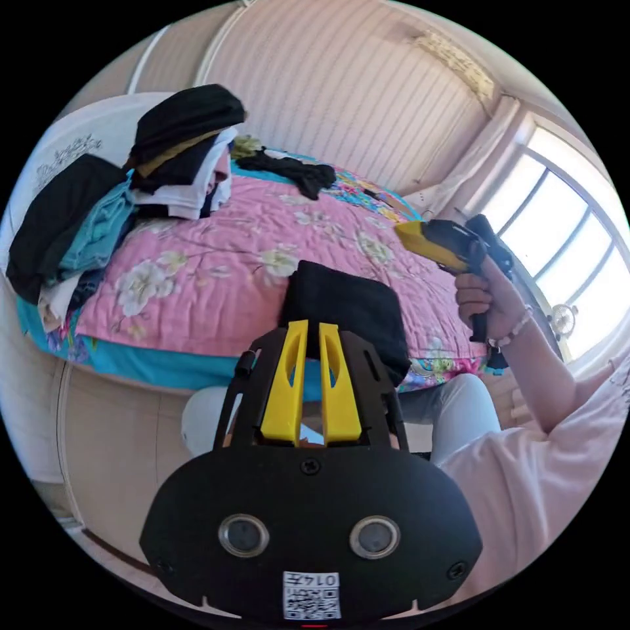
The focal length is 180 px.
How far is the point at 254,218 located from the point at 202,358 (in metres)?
0.397

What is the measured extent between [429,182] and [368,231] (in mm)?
1790

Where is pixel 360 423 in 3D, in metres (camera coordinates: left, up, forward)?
(-0.017, -0.040, 0.065)

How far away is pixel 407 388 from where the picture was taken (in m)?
0.424

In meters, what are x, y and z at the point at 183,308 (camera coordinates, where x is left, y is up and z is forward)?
(0.226, 0.023, 0.262)

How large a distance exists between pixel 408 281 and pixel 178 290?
2.093 feet

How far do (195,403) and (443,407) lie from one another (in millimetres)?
599

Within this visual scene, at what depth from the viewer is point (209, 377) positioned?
273 millimetres

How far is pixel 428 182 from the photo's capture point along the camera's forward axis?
1.498 m

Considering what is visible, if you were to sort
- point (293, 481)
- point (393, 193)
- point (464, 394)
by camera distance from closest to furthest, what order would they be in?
point (293, 481) < point (464, 394) < point (393, 193)

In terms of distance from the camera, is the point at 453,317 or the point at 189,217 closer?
the point at 189,217

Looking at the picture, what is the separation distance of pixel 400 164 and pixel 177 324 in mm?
2278

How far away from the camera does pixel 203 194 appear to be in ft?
1.041

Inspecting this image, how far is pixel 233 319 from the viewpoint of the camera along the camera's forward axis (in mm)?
292

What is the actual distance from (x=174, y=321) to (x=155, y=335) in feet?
0.135

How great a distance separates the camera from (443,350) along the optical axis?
1.537 feet

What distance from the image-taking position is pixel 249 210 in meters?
0.472

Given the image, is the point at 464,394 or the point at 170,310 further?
the point at 464,394

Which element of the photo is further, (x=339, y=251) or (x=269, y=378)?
(x=339, y=251)

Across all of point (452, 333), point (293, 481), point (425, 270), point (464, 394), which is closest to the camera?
point (293, 481)

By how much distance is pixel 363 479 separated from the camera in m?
0.041

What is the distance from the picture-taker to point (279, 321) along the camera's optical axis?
31.4 centimetres

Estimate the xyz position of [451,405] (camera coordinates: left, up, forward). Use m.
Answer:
(-0.373, -0.234, 0.400)
